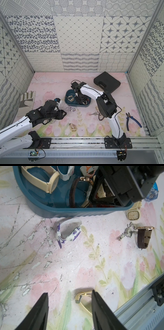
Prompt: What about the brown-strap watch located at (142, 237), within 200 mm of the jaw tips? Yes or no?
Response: No

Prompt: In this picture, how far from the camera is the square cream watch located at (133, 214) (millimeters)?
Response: 277

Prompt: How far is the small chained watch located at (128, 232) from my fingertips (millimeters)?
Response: 276

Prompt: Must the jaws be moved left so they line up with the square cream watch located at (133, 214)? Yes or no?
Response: No

